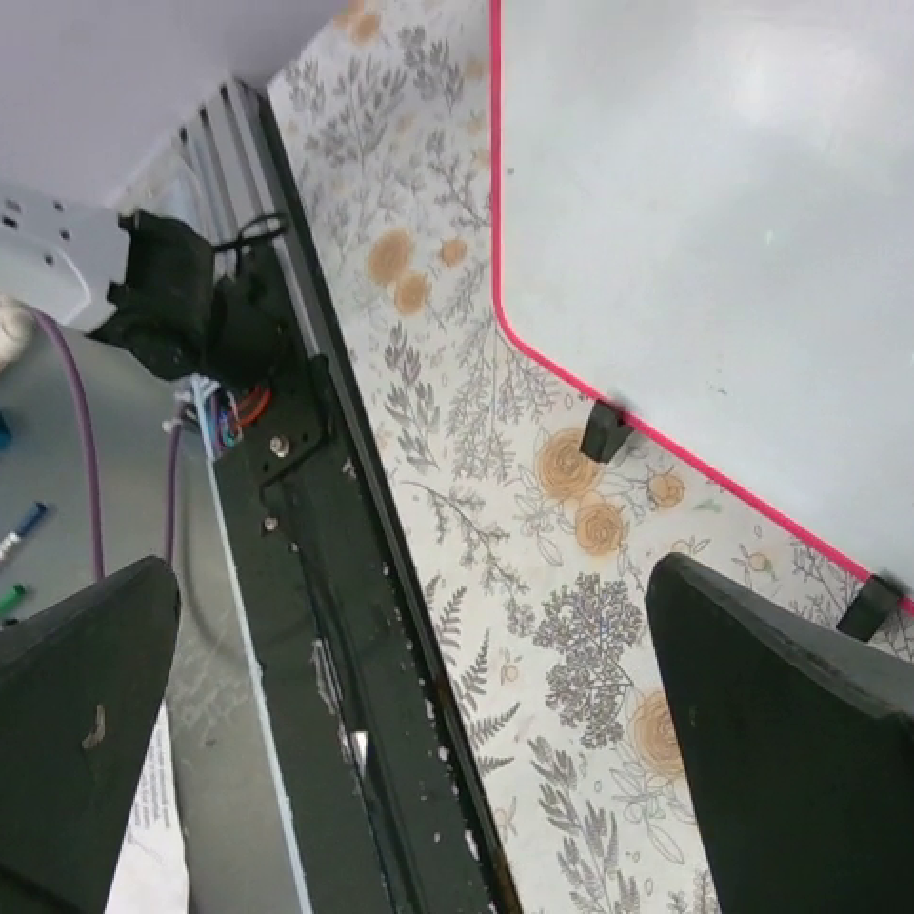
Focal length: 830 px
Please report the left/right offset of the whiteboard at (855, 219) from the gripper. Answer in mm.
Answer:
right: 144 millimeters
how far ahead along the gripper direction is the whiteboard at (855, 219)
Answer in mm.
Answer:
152 millimeters
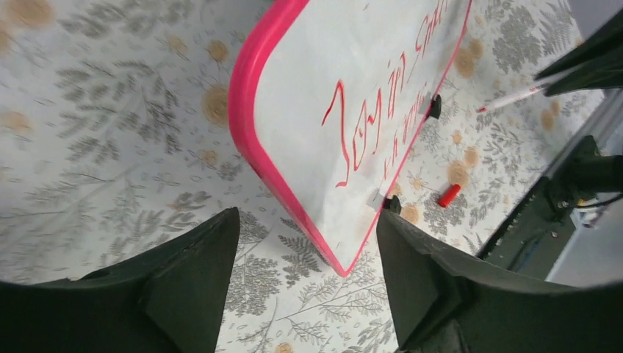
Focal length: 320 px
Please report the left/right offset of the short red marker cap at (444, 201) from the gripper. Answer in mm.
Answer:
right: 176 millimeters
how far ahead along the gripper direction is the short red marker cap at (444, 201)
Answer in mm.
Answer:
164 millimeters
